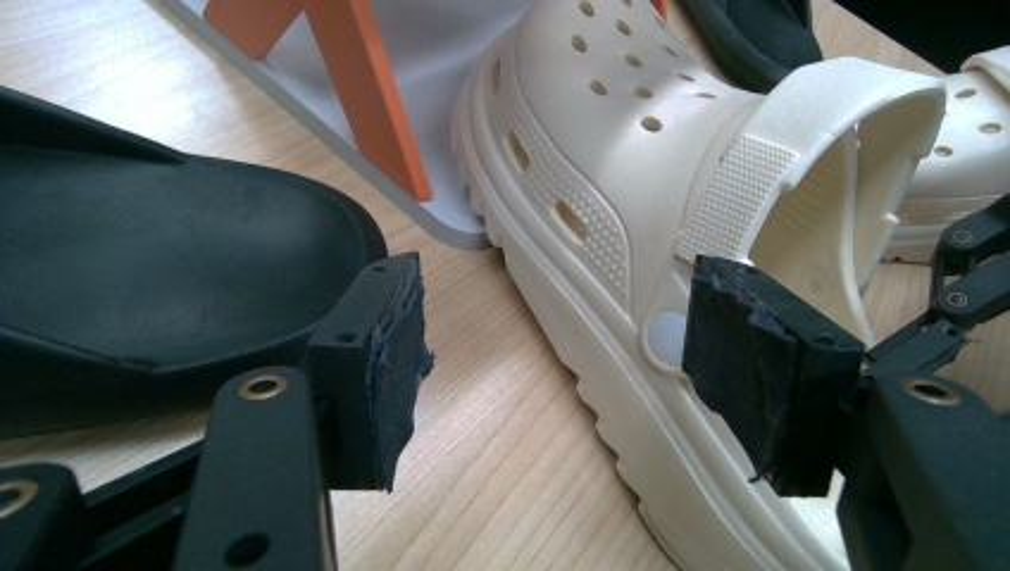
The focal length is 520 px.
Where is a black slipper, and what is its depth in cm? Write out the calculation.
Location: (756, 32)
Endpoints: (708, 46), (818, 46)
Size in pixels = 818 - 708 = 110 px
Real size: about 8.0 cm
Depth = focal length * real size / size in pixels = 520 * 8.0 / 110 = 37.8 cm
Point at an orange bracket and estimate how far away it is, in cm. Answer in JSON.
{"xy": [251, 22], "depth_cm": 21.7}
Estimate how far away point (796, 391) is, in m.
0.07
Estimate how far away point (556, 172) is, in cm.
18.5
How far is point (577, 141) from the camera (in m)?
0.18
